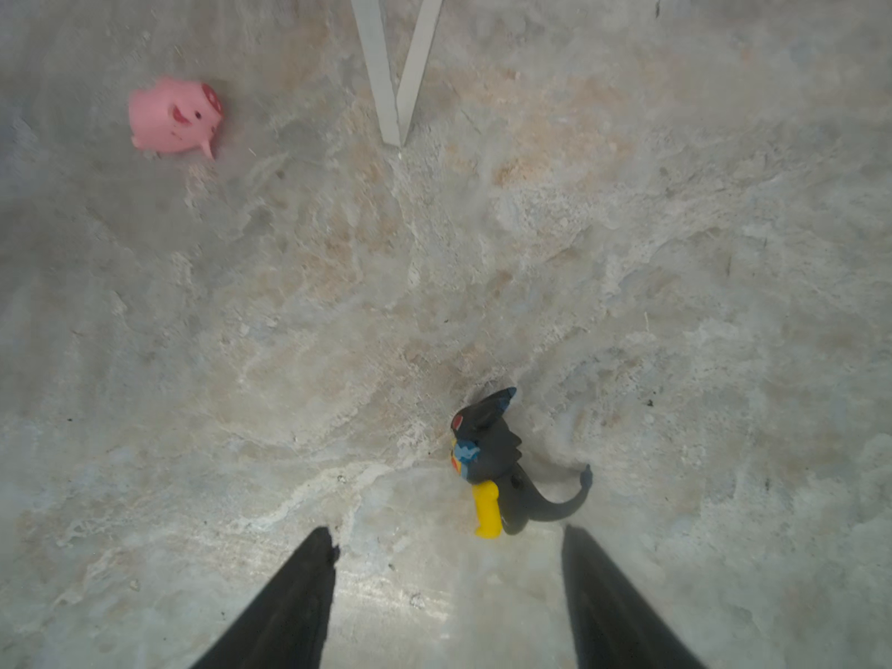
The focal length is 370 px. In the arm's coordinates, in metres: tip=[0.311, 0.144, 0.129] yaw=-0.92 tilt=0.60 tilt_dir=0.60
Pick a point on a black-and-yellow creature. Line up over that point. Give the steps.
Black-and-yellow creature: at (488, 463)
Spot straight below the gripper: (447, 460)
Offset right in the picture ≈ 0.018 m
Offset up in the picture ≈ 0.006 m
Picture right, in the arm's axes = (cos(yaw), sin(yaw)) = (cos(-0.92), sin(-0.92)) = (0.606, -0.796)
Picture up, in the arm's axes = (-sin(yaw), cos(yaw)) = (0.796, 0.606)
Move = offset right × picture right + offset up × picture up = 0.018 × (0.606, -0.796) + 0.006 × (0.796, 0.606) = (0.016, -0.011) m
Goal = tip + move = (0.311, 0.144) + (0.016, -0.011) = (0.327, 0.133) m
Distance to move = √(0.016² + (-0.011)²) = 0.019 m
Lined up already (within 0.02 m)? 0.019 < 0.02, so yes
